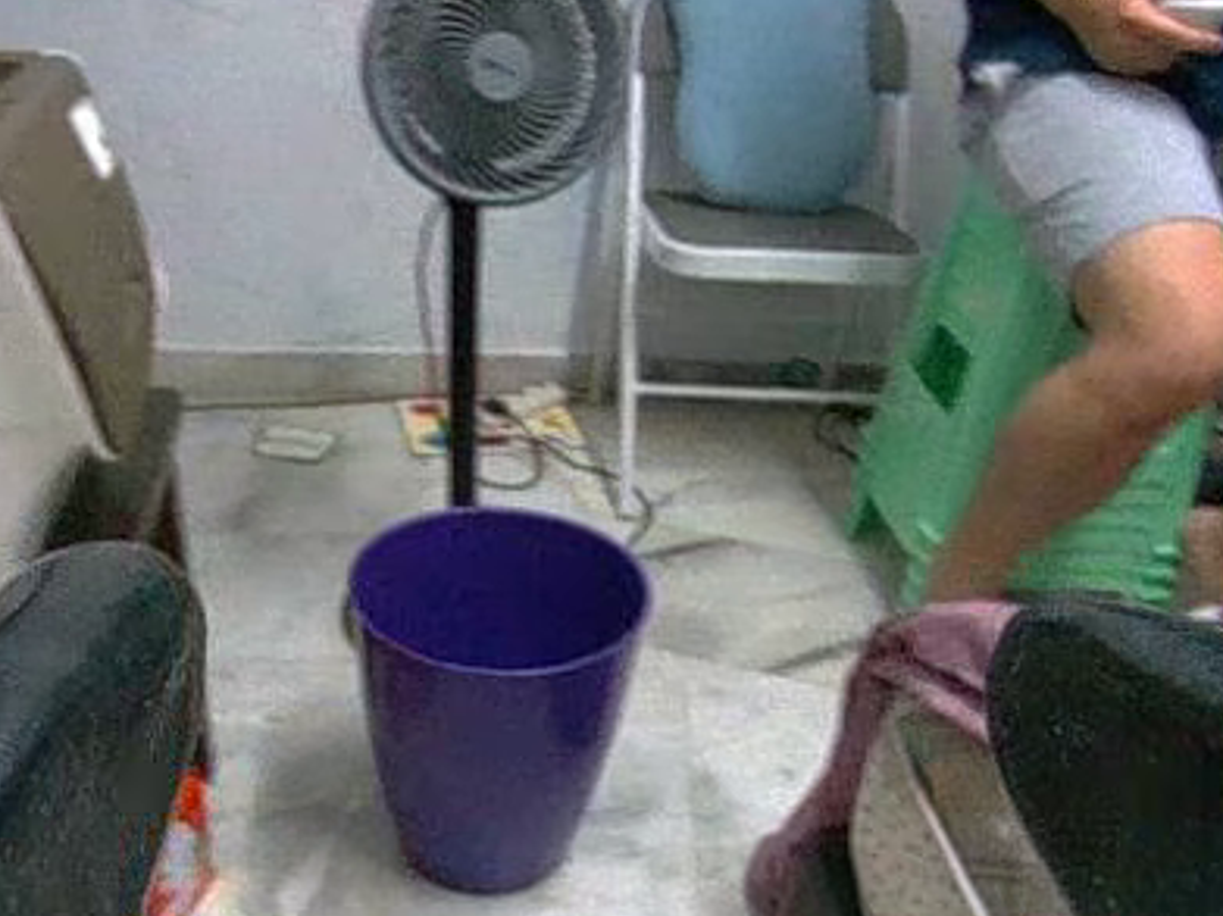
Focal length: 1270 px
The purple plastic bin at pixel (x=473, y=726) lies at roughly 99.6 centimetres from the camera.
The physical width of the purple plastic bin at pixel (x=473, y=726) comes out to 21.2 centimetres.
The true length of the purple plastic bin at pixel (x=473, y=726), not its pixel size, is 33.5 centimetres.
